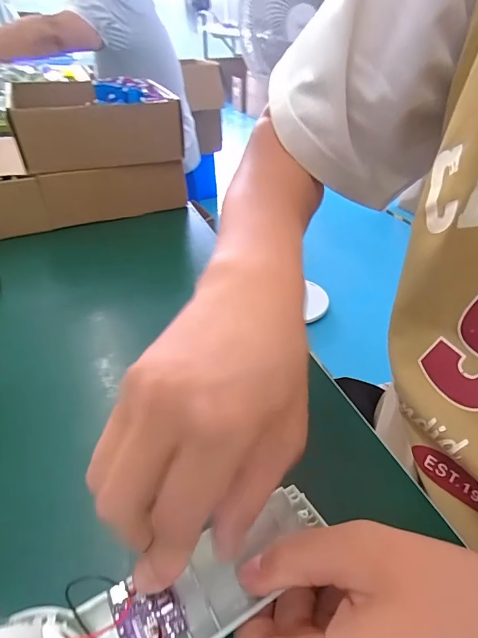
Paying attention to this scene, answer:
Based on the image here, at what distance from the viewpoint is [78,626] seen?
151mm

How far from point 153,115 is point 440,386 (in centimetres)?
48.1

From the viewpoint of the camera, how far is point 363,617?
4.92 inches

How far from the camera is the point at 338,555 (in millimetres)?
147

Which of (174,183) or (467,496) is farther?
(174,183)

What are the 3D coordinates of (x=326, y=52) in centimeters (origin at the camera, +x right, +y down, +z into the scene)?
(5.6, -16.5, 25.7)

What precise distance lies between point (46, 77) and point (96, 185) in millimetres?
891

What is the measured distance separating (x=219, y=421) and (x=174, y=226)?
0.53 m

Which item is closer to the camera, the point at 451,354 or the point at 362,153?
the point at 451,354

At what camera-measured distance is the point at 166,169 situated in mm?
575

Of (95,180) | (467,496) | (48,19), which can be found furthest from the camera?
(48,19)

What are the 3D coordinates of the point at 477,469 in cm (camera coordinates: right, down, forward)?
(13.2, 8.4, 20.4)

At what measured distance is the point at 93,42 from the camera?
1420mm

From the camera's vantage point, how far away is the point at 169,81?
1.74 meters

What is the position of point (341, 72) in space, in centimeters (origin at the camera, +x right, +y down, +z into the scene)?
(6.3, -14.9, 24.9)

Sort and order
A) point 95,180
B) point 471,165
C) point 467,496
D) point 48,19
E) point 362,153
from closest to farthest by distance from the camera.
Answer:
point 471,165 → point 467,496 → point 362,153 → point 95,180 → point 48,19

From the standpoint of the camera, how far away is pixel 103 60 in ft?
4.93

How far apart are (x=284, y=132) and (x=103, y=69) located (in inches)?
61.41

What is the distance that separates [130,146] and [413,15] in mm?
402

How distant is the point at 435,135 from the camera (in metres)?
0.28

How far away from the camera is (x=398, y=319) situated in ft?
0.79

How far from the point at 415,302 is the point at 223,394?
15.3 centimetres

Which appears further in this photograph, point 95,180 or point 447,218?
point 95,180
